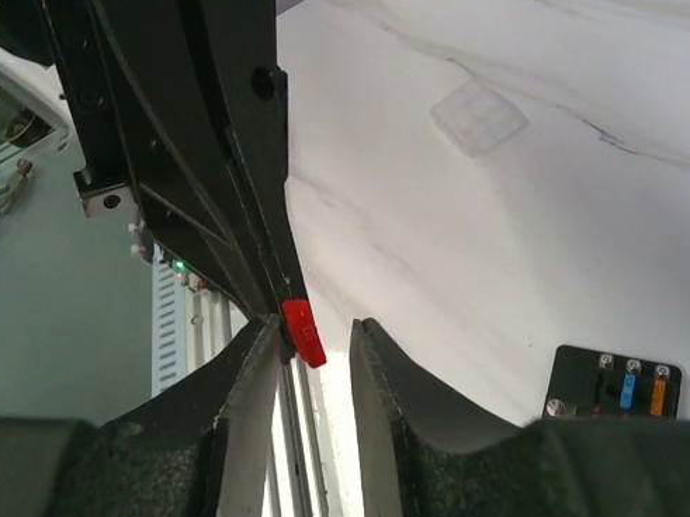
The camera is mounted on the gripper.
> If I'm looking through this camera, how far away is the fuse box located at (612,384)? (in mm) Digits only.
331
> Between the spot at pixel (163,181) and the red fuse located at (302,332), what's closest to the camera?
red fuse located at (302,332)
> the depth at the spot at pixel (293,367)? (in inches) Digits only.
17.7
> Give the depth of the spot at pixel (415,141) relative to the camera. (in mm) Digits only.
506
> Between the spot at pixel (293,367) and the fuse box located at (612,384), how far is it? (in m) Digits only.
0.234
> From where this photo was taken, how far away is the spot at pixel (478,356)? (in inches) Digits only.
15.3
